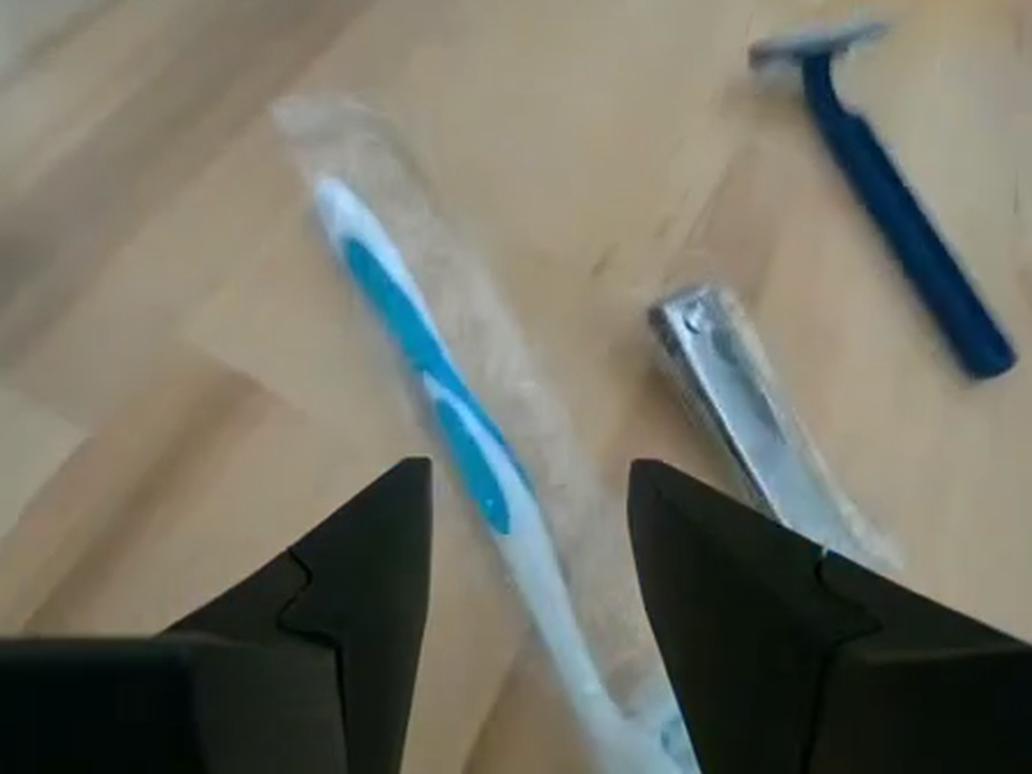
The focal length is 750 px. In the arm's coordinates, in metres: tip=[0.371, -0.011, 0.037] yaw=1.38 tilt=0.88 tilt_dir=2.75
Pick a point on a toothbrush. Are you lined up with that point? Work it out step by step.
Toothbrush: at (477, 466)
Spot straight below the gripper: (465, 574)
Gap right in the picture ≈ 0.000 m
Gap up in the picture ≈ 0.019 m
Picture right, in the arm's axes = (cos(yaw), sin(yaw)) = (cos(1.38), sin(1.38)) = (0.190, 0.982)
Picture up, in the arm's axes = (-sin(yaw), cos(yaw)) = (-0.982, 0.190)
Move = gap right × picture right + gap up × picture up = 0.000 × (0.190, 0.982) + 0.019 × (-0.982, 0.190) = (-0.019, 0.004) m
Goal = tip + move = (0.371, -0.011) + (-0.019, 0.004) = (0.352, -0.007) m
Distance to move = √((-0.019)² + 0.004²) = 0.019 m
Lined up (within 0.02 m)? 0.019 < 0.02, so yes
